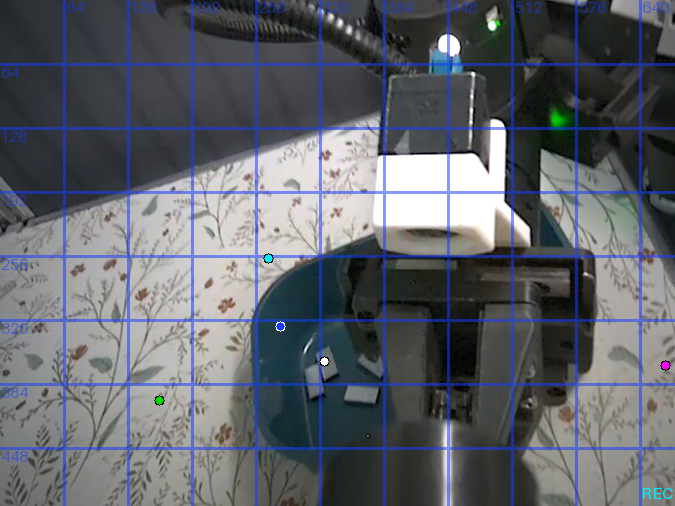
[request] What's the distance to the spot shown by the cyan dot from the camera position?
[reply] about 65.6cm
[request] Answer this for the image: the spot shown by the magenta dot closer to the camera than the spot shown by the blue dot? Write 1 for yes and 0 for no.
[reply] 1
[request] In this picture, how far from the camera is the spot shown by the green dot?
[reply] about 59.1cm
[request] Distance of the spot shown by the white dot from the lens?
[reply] about 54.1cm
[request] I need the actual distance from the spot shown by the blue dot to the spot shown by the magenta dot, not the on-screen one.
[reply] about 29.3cm
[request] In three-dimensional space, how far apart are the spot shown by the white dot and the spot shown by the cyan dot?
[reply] about 15.0cm
